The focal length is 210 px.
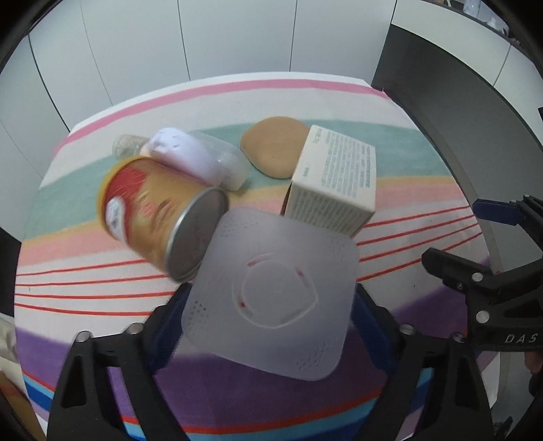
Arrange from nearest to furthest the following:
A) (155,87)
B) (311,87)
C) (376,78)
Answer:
(311,87), (155,87), (376,78)

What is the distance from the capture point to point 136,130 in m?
0.19

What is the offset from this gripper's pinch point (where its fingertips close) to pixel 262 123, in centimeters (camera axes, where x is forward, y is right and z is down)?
(3.5, -0.7, -12.6)

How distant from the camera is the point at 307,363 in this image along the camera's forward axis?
80mm

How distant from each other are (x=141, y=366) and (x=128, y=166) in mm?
100

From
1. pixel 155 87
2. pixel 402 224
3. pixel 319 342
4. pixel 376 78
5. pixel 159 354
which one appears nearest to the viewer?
pixel 159 354

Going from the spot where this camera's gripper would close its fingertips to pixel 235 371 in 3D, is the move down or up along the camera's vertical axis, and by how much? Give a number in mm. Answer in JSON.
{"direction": "down", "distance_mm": 47}

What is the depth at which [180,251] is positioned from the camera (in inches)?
3.55

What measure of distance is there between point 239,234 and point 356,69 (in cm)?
109.5

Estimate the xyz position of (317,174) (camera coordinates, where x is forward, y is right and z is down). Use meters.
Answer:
(0.095, 0.023, -0.026)

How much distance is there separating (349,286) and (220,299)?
0.07 m

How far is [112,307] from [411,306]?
21.0cm

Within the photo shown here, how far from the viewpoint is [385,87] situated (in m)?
1.27

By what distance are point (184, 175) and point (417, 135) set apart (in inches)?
11.27

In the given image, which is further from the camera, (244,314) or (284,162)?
(284,162)

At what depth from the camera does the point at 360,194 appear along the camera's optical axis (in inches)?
3.64

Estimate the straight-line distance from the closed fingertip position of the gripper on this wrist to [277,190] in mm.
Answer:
67

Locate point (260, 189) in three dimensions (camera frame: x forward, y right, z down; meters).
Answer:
(0.152, -0.007, -0.029)

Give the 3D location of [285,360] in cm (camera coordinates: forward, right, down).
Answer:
(8.0, 0.7, 5.9)

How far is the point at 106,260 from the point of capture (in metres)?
0.12

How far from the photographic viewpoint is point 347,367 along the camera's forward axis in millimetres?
100

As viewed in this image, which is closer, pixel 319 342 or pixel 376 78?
pixel 319 342

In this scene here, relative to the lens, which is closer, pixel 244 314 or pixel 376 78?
pixel 244 314

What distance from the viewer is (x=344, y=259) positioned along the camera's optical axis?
10.6 centimetres

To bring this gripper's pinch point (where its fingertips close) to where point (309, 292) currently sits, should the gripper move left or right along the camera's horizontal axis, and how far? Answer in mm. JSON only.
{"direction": "right", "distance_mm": 19}

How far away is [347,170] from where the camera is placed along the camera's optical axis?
0.10m
